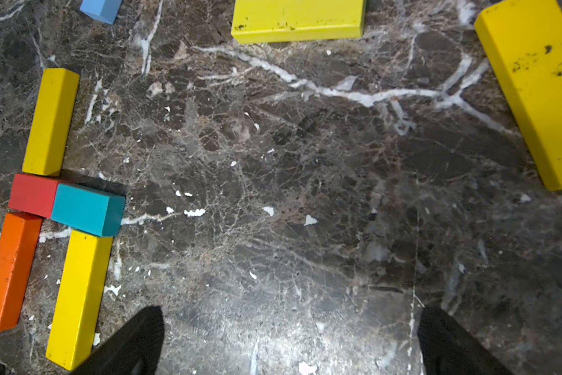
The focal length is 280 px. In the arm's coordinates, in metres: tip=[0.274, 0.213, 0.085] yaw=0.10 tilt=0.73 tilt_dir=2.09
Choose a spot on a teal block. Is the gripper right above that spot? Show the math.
Teal block: pixel (88, 210)
Going straight down, the gripper lands at: (334, 276)
Error right in the picture ≈ -0.186 m
Error up in the picture ≈ 0.037 m
Picture right, in the arm's axes = (cos(yaw), sin(yaw)) = (cos(0.10), sin(0.10)) = (0.995, 0.100)
Picture up, in the arm's axes = (-sin(yaw), cos(yaw)) = (-0.100, 0.995)
Move = error right × picture right + error up × picture up = -0.186 × (0.995, 0.100) + 0.037 × (-0.100, 0.995) = (-0.189, 0.018) m
Target = tip + move = (0.274, 0.213) + (-0.189, 0.018) = (0.085, 0.231) m
Length of the move = √((-0.189)² + 0.018²) = 0.190 m
Lined up (within 0.02 m)? 0.190 ≥ 0.02, so no
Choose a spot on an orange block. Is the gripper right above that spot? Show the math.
Orange block: pixel (2, 303)
Going straight down, the gripper lands at: (334, 276)
Error right in the picture ≈ -0.281 m
Error up in the picture ≈ -0.036 m
Picture right, in the arm's axes = (cos(yaw), sin(yaw)) = (cos(0.10), sin(0.10)) = (0.995, 0.100)
Picture up, in the arm's axes = (-sin(yaw), cos(yaw)) = (-0.100, 0.995)
Move = error right × picture right + error up × picture up = -0.281 × (0.995, 0.100) + (-0.036) × (-0.100, 0.995) = (-0.276, -0.064) m
Target = tip + move = (0.274, 0.213) + (-0.276, -0.064) = (-0.002, 0.149) m
Length of the move = √((-0.276)² + (-0.064)²) = 0.283 m
Lined up (within 0.02 m)? 0.283 ≥ 0.02, so no
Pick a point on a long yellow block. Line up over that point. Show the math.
Long yellow block: pixel (319, 10)
Going straight down, the gripper lands at: (334, 276)
Error right in the picture ≈ -0.002 m
Error up in the picture ≈ 0.151 m
Picture right, in the arm's axes = (cos(yaw), sin(yaw)) = (cos(0.10), sin(0.10)) = (0.995, 0.100)
Picture up, in the arm's axes = (-sin(yaw), cos(yaw)) = (-0.100, 0.995)
Move = error right × picture right + error up × picture up = -0.002 × (0.995, 0.100) + 0.151 × (-0.100, 0.995) = (-0.017, 0.150) m
Target = tip + move = (0.274, 0.213) + (-0.017, 0.150) = (0.257, 0.363) m
Length of the move = √((-0.017)² + 0.150²) = 0.151 m
Lined up to begin with (within 0.02 m)? 0.151 ≥ 0.02, so no
